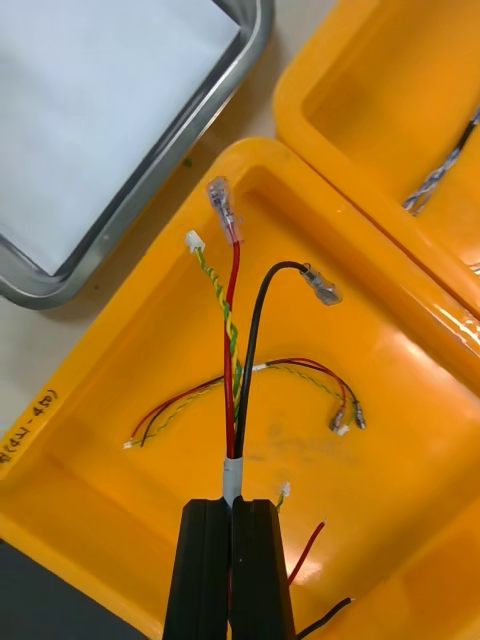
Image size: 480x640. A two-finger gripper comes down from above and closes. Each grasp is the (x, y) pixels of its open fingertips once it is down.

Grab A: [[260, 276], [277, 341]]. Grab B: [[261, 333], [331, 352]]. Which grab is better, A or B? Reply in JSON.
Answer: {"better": "A", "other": "finger_hits_object"}

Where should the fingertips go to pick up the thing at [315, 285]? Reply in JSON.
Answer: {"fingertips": [[228, 296], [350, 274]]}

